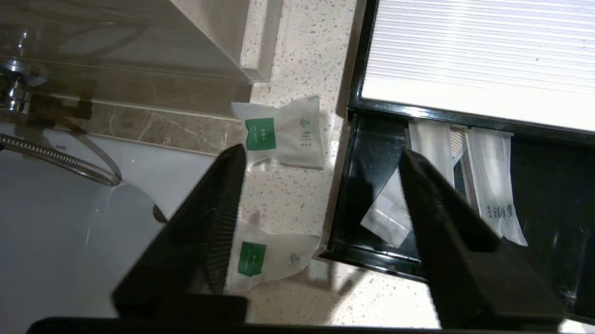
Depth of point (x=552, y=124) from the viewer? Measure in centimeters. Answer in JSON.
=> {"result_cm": 22.2}
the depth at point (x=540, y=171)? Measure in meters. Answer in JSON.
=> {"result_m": 0.243}
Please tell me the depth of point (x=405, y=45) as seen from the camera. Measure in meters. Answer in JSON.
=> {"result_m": 0.239}
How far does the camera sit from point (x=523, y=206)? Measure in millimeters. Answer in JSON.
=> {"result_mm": 245}
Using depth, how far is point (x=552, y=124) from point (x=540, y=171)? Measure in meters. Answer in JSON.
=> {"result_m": 0.042}
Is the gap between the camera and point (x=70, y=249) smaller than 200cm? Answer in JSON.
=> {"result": true}
